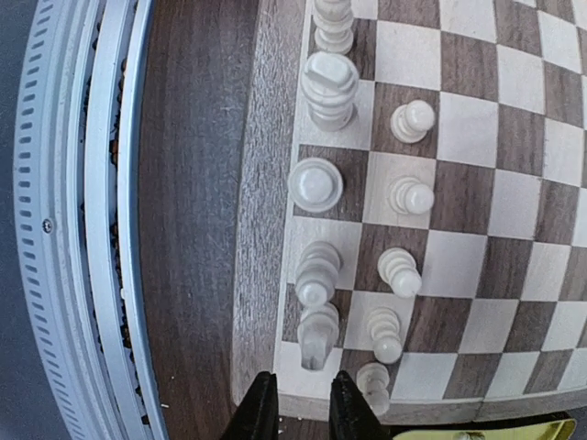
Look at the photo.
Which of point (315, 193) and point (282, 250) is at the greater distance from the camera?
Point (282, 250).
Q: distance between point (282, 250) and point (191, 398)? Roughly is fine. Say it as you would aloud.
Fourteen centimetres.
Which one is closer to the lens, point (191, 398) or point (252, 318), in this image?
Point (252, 318).
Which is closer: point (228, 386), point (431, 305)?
Point (431, 305).
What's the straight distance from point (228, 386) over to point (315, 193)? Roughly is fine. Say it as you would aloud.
Sixteen centimetres.
